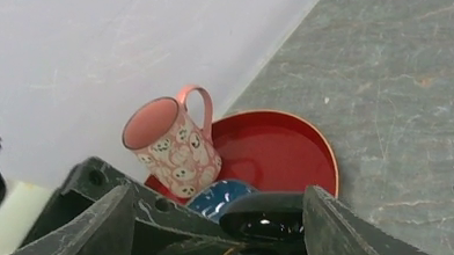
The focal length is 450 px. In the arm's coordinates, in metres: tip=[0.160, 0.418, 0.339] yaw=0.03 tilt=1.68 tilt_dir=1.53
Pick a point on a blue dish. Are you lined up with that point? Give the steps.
Blue dish: at (210, 203)
Where the gripper would land if it went straight down: (267, 252)
Offset right in the image ≈ -0.169 m
Offset up in the image ≈ 0.264 m
Image right, in the arm's axes = (cos(yaw), sin(yaw)) = (cos(0.03), sin(0.03)) = (1.000, 0.030)
Image up, in the arm's axes = (-sin(yaw), cos(yaw)) = (-0.030, 1.000)
Move = offset right × image right + offset up × image up = -0.169 × (1.000, 0.030) + 0.264 × (-0.030, 1.000) = (-0.177, 0.259) m
Goal = tip + move = (0.160, 0.418) + (-0.177, 0.259) = (-0.017, 0.677) m
Distance to move = √((-0.177)² + 0.259²) = 0.314 m
Lined up (within 0.02 m)? 0.314 ≥ 0.02, so no
